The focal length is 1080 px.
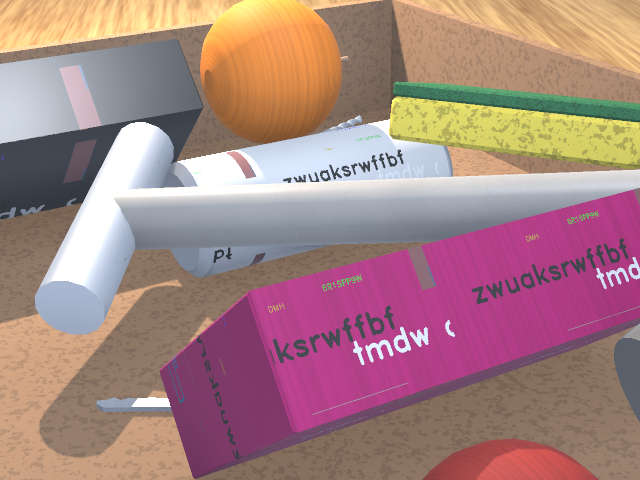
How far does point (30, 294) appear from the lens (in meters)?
0.48

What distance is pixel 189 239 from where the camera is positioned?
429 millimetres

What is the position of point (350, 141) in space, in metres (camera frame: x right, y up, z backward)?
(0.014, 0.046, -0.501)

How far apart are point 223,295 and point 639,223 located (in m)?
0.20

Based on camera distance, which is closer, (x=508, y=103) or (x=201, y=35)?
(x=508, y=103)

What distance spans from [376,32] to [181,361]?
399 millimetres

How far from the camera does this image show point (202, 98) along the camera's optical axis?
645 millimetres

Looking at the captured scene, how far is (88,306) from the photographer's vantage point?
1.308ft

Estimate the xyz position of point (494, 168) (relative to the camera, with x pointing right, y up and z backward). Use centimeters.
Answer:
(9.9, 4.1, -61.1)

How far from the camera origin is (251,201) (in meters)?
0.42

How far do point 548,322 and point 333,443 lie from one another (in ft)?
0.32

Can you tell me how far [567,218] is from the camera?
325 mm

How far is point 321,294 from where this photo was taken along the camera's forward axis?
0.29 metres

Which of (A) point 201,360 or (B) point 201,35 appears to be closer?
(A) point 201,360

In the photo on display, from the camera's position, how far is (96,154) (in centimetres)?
52.2

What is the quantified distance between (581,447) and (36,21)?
2.440 ft

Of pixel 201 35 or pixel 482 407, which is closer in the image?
pixel 482 407
